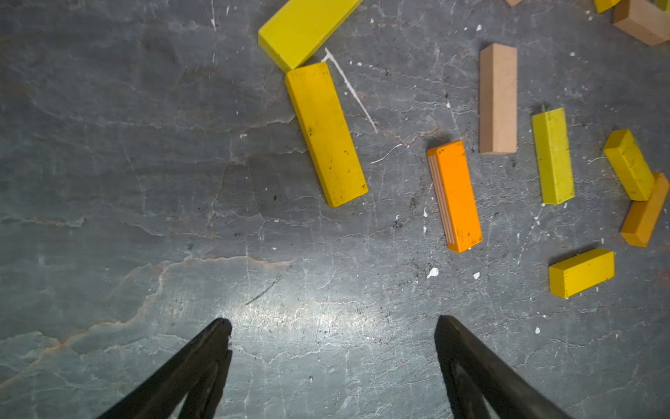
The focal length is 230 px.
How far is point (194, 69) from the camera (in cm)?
14.8
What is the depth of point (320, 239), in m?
0.18
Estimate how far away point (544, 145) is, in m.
0.23
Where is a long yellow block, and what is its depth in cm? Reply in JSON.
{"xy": [587, 269], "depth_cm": 25.5}
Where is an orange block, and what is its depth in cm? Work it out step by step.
Pixel: (447, 160)
Edge pixels: (444, 144), (467, 249)
Span in the image = sqrt((467 - 444)^2 + (249 - 144)^2) = 107 px
Physical span: about 8.7 cm
Depth = focal length * physical span / span in the image = 230 * 8.7 / 107 = 18.7 cm
